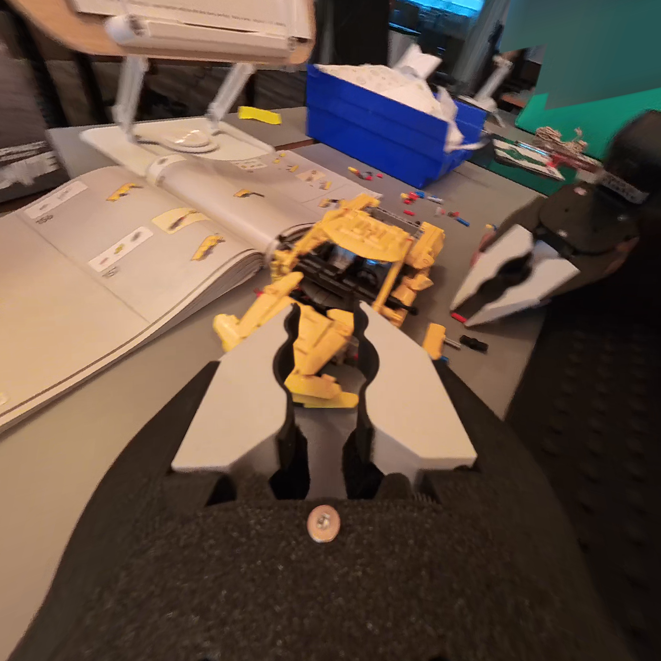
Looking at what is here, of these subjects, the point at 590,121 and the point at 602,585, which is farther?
the point at 590,121

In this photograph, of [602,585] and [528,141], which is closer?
[602,585]

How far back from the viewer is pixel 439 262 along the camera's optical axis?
0.352 m

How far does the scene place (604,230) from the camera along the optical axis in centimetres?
24.2

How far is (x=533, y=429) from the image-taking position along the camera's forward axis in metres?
0.198

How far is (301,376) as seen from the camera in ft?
0.570

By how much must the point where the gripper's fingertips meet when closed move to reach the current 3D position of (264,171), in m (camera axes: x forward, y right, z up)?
(0.257, -0.098, 0.221)

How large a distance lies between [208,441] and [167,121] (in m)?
0.578

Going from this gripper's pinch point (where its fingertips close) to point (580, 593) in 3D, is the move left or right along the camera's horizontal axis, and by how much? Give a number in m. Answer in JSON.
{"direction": "right", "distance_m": 0.041}

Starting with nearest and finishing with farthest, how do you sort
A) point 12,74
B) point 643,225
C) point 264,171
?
point 12,74
point 643,225
point 264,171

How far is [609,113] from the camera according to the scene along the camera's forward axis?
3.021 feet

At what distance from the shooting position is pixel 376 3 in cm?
114.6

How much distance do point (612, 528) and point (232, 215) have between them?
37.0 centimetres

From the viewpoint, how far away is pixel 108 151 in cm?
35.5

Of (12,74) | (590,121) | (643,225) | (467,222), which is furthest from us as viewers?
(590,121)

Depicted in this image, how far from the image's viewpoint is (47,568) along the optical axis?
0.123 meters

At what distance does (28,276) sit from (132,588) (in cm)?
27.4

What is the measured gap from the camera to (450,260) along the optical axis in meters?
0.360

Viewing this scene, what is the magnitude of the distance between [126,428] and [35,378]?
0.064 meters

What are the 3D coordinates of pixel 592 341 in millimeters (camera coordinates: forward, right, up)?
(270, 255, -11)

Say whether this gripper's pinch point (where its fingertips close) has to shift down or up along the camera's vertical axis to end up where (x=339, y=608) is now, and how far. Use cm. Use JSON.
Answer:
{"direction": "down", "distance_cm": 5.5}

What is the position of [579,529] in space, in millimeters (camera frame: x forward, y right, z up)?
(155, 139, -111)

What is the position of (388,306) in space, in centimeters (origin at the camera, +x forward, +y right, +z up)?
(21.8, 4.5, 1.9)

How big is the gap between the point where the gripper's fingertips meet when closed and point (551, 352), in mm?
232

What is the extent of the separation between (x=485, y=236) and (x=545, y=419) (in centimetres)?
29.6

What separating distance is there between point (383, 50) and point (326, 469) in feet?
5.862

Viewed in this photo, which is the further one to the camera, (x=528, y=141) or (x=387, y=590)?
(x=528, y=141)
